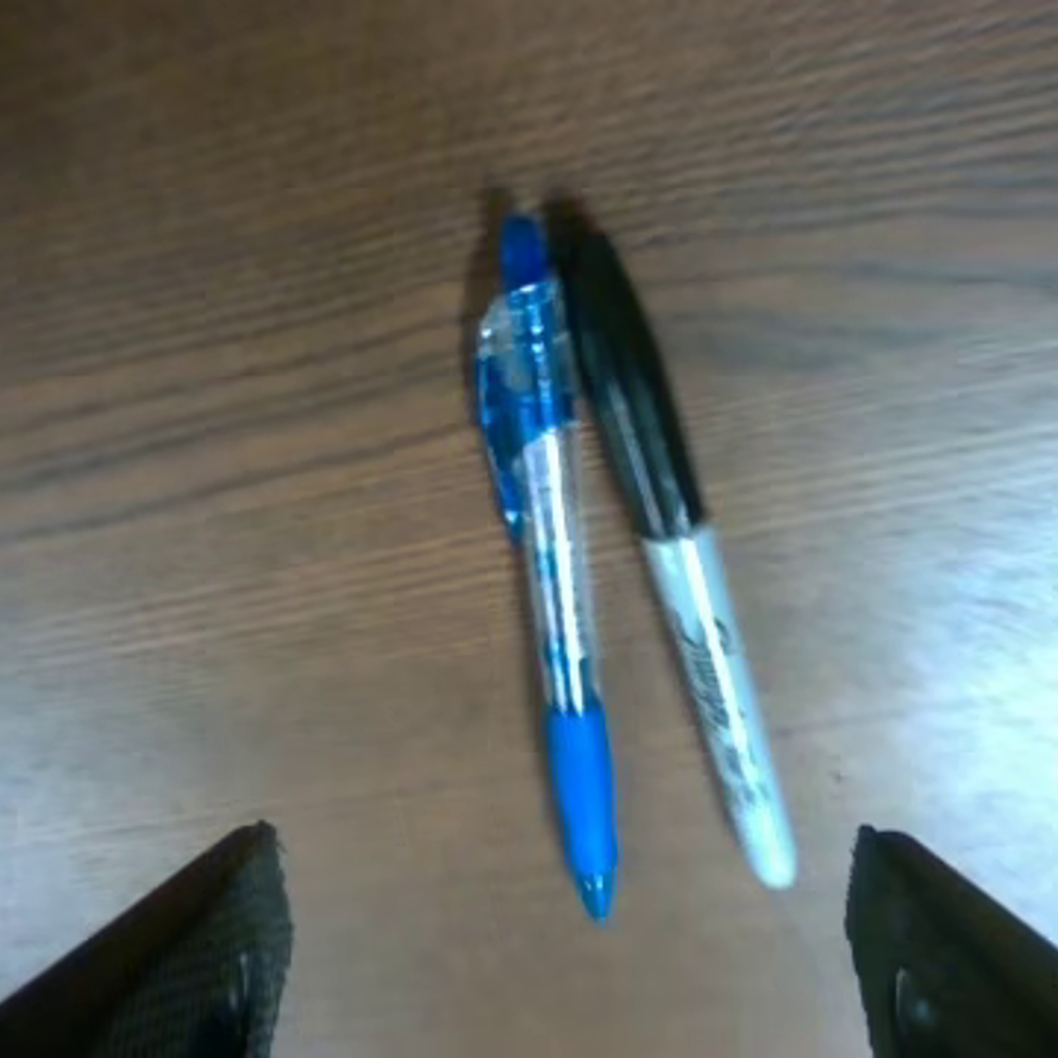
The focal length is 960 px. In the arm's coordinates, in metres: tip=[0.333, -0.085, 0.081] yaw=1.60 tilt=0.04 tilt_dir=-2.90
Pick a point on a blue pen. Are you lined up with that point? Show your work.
Blue pen: at (527, 368)
Spot straight below the gripper: (579, 546)
Offset right in the picture: about -0.009 m
Offset up in the picture: about 0.032 m
Picture right, in the arm's axes = (cos(yaw), sin(yaw)) = (cos(1.60), sin(1.60)) = (-0.029, 1.000)
Picture up, in the arm's axes = (-sin(yaw), cos(yaw)) = (-1.000, -0.029)
Move = offset right * picture right + offset up * picture up = -0.009 * (-0.029, 1.000) + 0.032 * (-1.000, -0.029) = (-0.032, -0.010) m
New position = tip + move = (0.333, -0.085) + (-0.032, -0.010) = (0.301, -0.095) m
Length of the move = sqrt((-0.032)^2 + (-0.010)^2) = 0.034 m
Lined up (within 0.02 m)? 0.034 >= 0.02, so no
